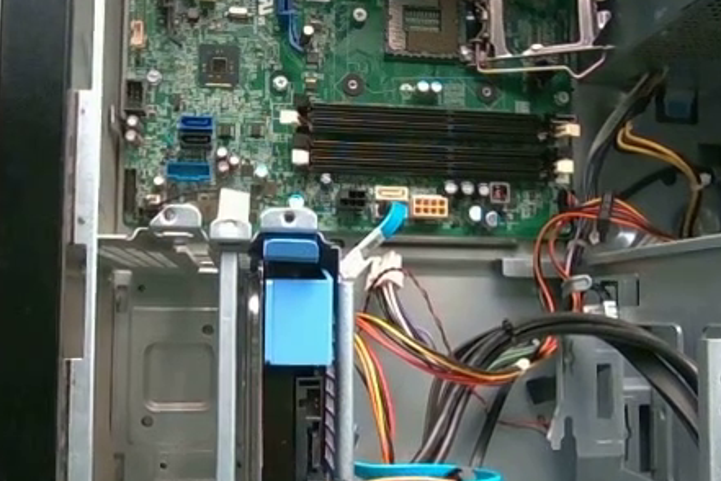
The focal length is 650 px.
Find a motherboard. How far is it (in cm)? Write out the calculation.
Pixel: (340, 36)
Edge pixels: (128, 43), (574, 57)
Apparent size = √((574 − 128)² + (57 − 43)²) = 446 px
Real size ≈ 23.6 cm
Depth = focal length × real size / apparent size = 650 × 23.6 / 446 = 34.4 cm
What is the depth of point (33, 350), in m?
0.171
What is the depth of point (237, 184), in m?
0.336
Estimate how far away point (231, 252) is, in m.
0.200
